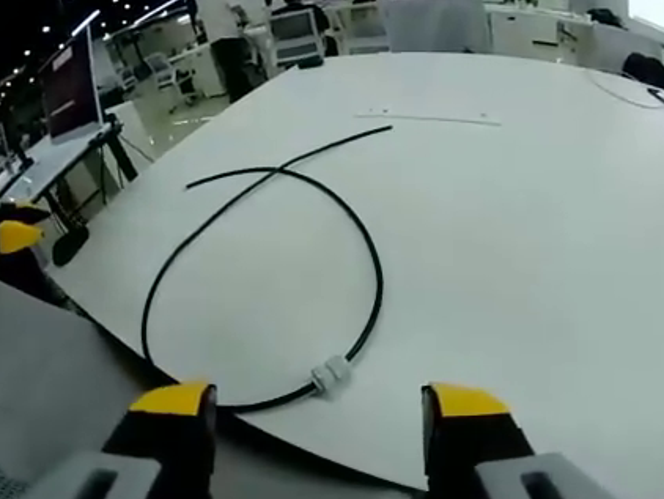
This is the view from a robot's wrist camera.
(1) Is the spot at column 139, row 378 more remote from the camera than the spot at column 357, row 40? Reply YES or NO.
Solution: NO
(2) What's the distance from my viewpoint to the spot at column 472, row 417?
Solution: Around 8.1 centimeters.
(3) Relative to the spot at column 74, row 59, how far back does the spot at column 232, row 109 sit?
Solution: By about 38.2 centimeters.
